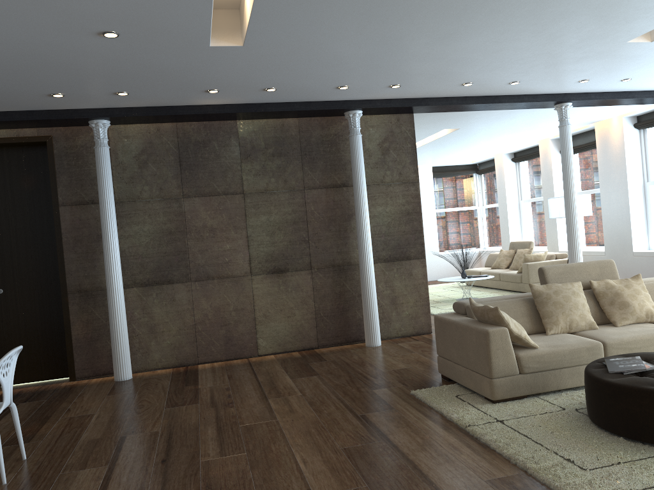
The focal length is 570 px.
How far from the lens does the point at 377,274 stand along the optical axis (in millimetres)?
7278

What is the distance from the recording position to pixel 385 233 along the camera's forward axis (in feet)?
24.0

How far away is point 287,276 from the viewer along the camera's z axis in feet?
23.0

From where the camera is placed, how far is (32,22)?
3783mm

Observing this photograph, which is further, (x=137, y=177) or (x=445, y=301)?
(x=445, y=301)

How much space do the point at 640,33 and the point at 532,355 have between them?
318 cm

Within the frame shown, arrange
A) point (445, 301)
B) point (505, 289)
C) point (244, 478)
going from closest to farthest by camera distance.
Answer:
point (244, 478), point (445, 301), point (505, 289)

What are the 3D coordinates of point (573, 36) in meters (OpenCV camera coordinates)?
(2.22, -1.88, 5.10)

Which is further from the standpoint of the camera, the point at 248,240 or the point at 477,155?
the point at 477,155

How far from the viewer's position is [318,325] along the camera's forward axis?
710cm

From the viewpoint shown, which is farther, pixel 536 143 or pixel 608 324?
pixel 536 143

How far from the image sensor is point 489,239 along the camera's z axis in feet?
49.7

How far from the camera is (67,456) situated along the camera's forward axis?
4021 mm

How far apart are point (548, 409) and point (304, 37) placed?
133 inches

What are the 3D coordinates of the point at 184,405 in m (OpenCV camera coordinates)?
(-1.27, 1.44, 5.07)

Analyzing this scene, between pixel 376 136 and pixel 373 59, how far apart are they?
2.08m

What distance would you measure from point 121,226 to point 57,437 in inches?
108

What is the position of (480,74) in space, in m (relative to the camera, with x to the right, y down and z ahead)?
(1.66, -1.84, 6.14)

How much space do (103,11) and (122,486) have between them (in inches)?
119

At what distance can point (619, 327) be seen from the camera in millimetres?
4890

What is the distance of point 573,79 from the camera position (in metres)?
6.71

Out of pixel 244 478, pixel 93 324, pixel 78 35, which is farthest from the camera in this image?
pixel 93 324

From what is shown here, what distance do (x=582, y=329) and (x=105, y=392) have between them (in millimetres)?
4637
